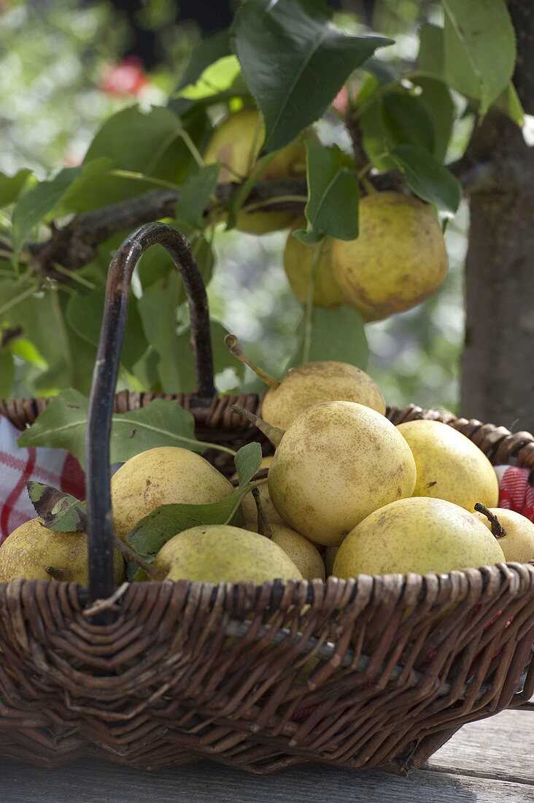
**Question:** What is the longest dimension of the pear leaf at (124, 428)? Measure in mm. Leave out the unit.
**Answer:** 96

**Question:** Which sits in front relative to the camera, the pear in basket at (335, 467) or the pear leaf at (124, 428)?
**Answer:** pear in basket

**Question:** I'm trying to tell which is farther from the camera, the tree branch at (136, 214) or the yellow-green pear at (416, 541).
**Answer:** tree branch

